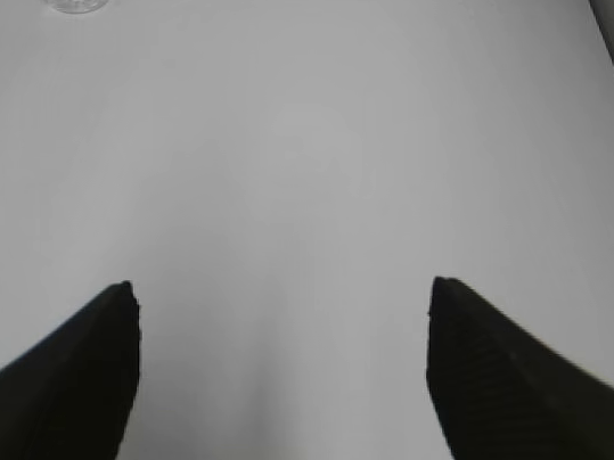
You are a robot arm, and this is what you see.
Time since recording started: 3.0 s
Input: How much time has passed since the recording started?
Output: 3.0 seconds have passed since the recording started.
Input: Next: the spot at pixel x=206, y=76 or the spot at pixel x=247, y=385, which is closer to the camera?
Output: the spot at pixel x=247, y=385
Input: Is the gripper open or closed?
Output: It is open.
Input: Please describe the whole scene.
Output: The view is mostly a plain, light grey surface. Two dark gripper fingers reach in from the bottom left and bottom right corners. Part of a clear, rounded object shows at the top left edge, and there is a dark area at the top right corner.
Input: How far is the spot at pixel x=354, y=310 from me, looking through this camera, in cm?
Output: 37.9 centimetres
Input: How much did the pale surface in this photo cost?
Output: Can't tell from the photo.
